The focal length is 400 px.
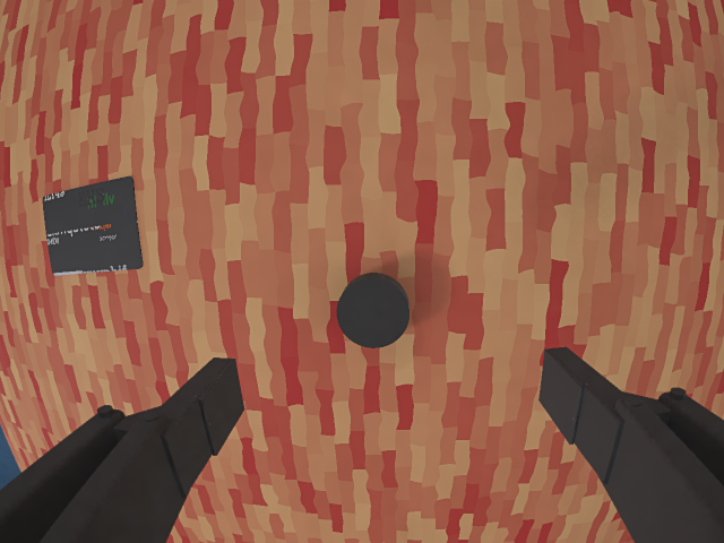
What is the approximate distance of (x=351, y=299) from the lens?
0.629 feet

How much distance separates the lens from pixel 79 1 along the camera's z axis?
18.1 centimetres

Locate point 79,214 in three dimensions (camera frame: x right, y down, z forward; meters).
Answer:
(-0.178, -0.035, 0.210)

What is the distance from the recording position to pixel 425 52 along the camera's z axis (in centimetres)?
17.6

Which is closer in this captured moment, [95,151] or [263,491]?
[95,151]

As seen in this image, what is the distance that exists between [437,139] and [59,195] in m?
0.235

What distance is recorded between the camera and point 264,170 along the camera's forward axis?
19.6cm

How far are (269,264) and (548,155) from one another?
0.152 meters

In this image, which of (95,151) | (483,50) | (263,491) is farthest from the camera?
(263,491)

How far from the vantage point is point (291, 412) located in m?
0.223

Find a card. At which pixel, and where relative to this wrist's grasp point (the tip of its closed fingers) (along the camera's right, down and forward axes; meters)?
[93,229], offset (-0.176, -0.063, 0.084)

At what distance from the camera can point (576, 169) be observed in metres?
0.181

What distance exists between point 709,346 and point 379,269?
22.5 centimetres

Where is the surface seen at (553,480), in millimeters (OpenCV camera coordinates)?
(124, 139, 220)

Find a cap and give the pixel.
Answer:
[373, 310]

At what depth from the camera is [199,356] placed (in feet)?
0.727

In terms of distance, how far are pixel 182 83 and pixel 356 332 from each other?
0.163m

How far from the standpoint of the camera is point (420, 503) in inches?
9.11

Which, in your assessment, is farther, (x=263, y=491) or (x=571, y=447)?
(x=263, y=491)
